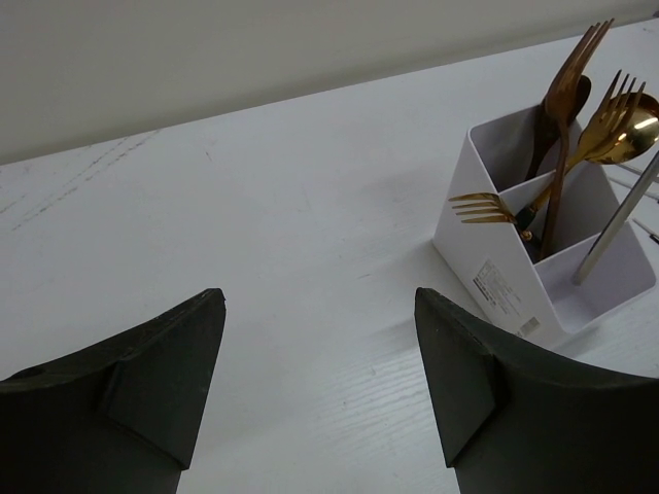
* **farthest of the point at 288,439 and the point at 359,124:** The point at 359,124
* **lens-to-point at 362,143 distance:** 0.466 metres
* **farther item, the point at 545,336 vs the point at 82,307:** The point at 82,307
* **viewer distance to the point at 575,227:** 0.333 metres
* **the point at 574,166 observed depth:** 0.295 metres
